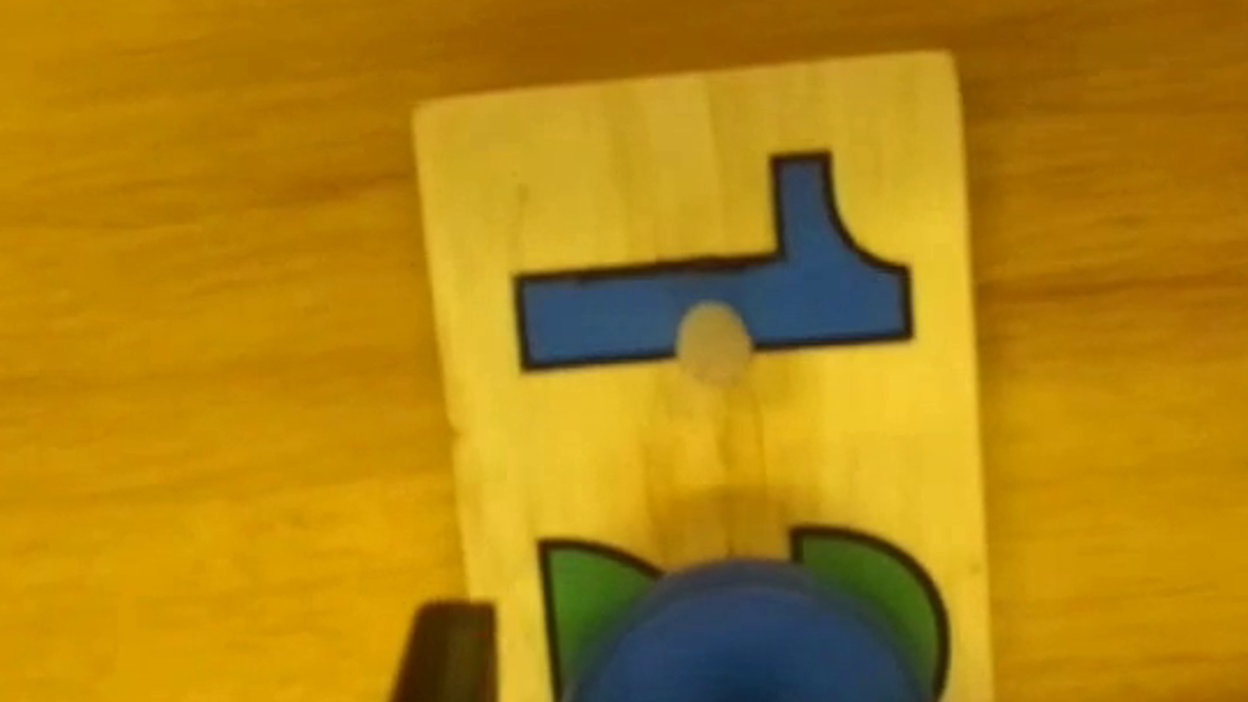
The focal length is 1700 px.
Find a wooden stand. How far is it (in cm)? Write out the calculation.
Location: (563, 188)
Endpoints: (471, 593), (987, 543)
Size in the image = sqrt((987 - 471)^2 + (593 - 543)^2) = 518 px
Physical size ≈ 5.5 cm
Distance from the camera = focal length * physical size / size in the image = 1700 * 5.5 / 518 = 18.1 cm
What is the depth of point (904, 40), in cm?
17.5
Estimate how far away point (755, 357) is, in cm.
17.6
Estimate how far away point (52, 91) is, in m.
0.177
